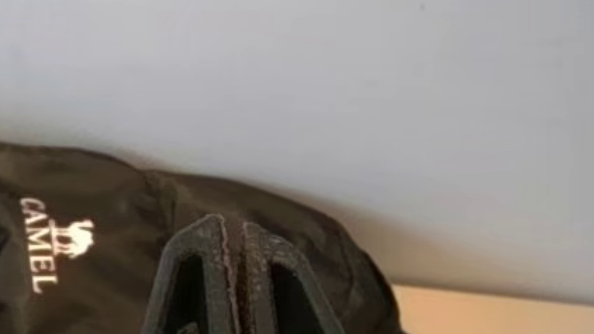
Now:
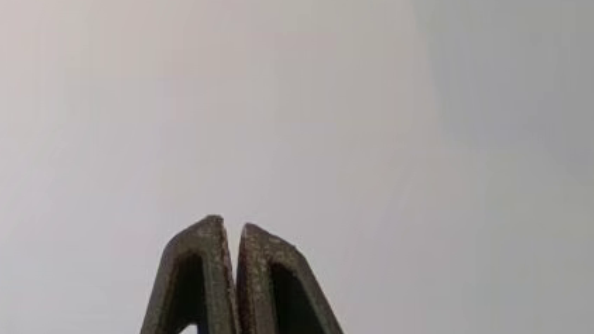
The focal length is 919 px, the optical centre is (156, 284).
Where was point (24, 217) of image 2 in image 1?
out of view
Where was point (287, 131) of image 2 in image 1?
out of view
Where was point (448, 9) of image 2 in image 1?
out of view
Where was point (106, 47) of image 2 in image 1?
out of view
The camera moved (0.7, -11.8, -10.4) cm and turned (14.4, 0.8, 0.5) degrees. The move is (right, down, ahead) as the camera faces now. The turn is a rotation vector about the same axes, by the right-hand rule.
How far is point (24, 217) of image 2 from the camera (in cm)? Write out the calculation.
Same point in image 1: out of view, so can't triangulate
Depth ≈ 71.6 cm
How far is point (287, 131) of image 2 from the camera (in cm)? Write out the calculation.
Same point in image 1: out of view, so can't triangulate
Depth ≈ 65.2 cm
